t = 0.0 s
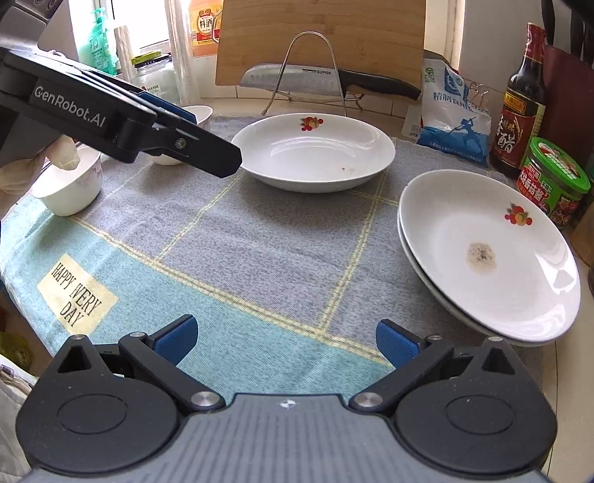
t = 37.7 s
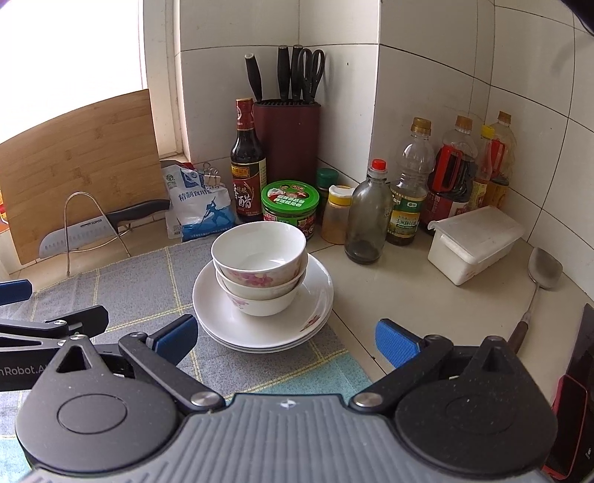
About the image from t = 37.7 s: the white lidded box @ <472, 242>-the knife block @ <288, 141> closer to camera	the white lidded box
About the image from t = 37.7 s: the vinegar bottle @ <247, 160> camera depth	48.0 cm
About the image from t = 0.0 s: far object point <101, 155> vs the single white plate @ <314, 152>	point <101, 155>
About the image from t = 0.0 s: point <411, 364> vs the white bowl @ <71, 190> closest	point <411, 364>
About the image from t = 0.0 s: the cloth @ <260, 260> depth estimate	21.4 cm
